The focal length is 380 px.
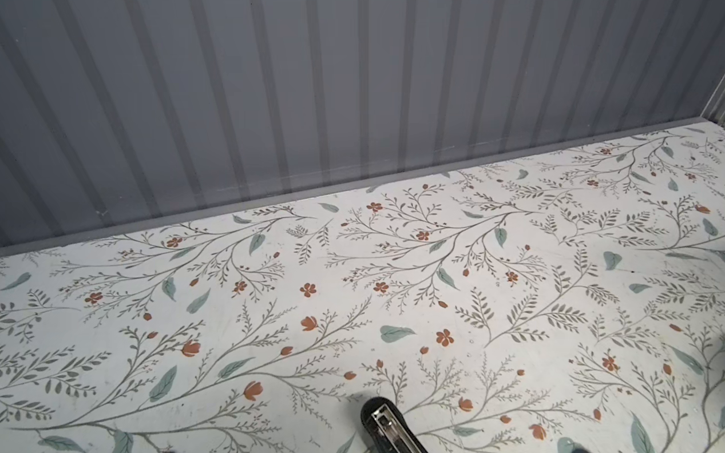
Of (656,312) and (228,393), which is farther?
(656,312)

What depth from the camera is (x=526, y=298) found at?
1.243 feet

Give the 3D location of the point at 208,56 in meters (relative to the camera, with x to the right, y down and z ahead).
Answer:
(-0.163, -0.167, 0.426)

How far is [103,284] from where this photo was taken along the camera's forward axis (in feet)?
1.322

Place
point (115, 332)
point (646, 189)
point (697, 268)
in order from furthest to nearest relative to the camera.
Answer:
point (646, 189) > point (697, 268) > point (115, 332)

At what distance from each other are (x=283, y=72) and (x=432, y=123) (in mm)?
215

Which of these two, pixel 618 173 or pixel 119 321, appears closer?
pixel 119 321

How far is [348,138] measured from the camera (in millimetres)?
529

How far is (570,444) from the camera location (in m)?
0.277

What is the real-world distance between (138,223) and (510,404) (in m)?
0.457

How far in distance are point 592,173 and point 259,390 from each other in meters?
0.504

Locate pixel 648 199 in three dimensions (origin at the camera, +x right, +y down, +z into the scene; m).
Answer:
(0.370, -0.031, 0.491)

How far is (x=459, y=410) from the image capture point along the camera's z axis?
0.298 m

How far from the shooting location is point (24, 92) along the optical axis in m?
0.399

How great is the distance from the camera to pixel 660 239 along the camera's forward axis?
436 mm

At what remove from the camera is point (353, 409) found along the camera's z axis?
0.987 ft

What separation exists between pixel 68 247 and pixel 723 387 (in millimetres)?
657

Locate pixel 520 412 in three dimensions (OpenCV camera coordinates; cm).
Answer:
(12.6, 13.9, 29.5)

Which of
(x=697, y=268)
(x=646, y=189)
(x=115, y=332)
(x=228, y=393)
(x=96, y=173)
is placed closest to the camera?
(x=228, y=393)

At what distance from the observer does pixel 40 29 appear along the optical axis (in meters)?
0.375

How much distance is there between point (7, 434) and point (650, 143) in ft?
2.702

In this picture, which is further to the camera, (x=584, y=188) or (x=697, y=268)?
(x=584, y=188)

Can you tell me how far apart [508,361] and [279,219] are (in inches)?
11.65
